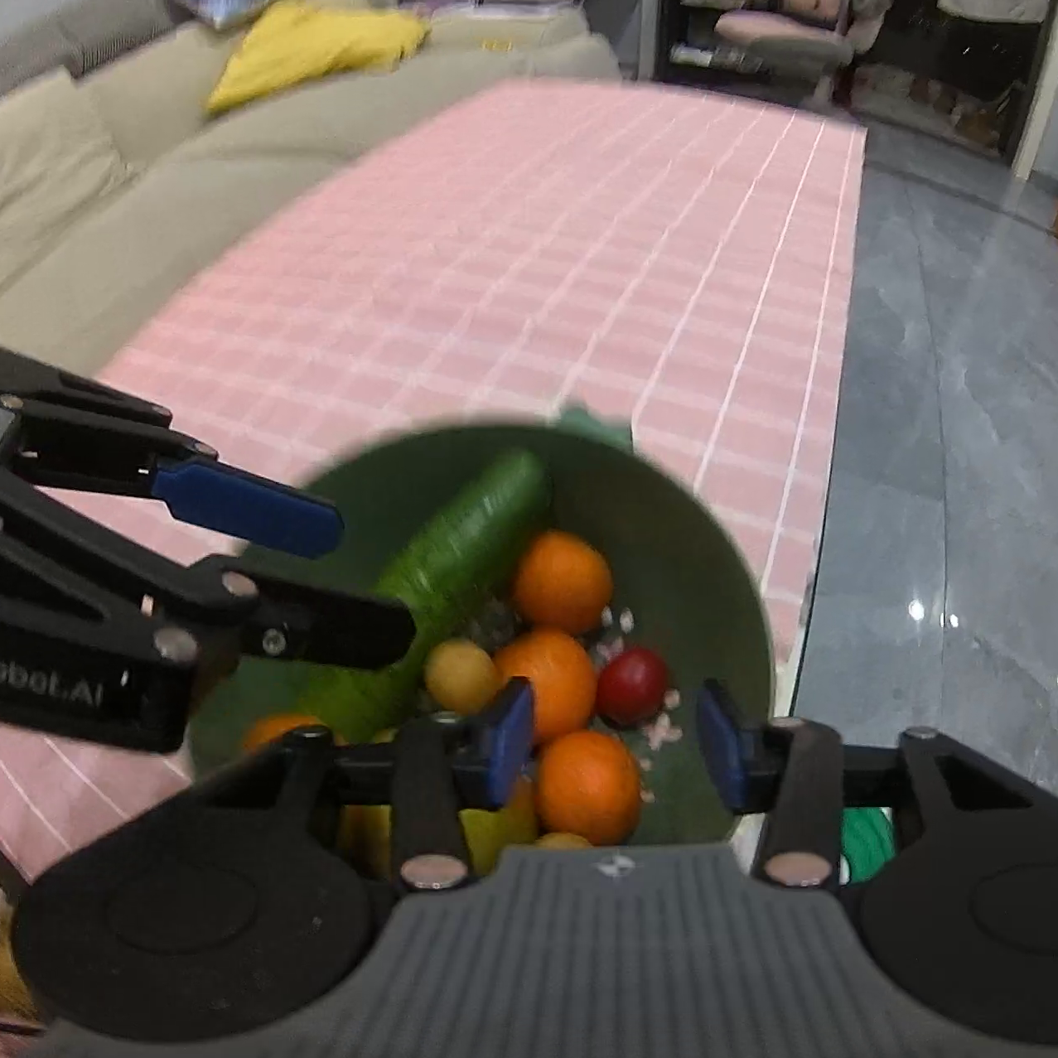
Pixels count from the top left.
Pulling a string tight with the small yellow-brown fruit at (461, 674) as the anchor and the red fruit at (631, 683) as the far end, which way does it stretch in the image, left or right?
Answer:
Right.
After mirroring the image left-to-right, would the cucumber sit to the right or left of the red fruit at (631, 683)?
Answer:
Right.
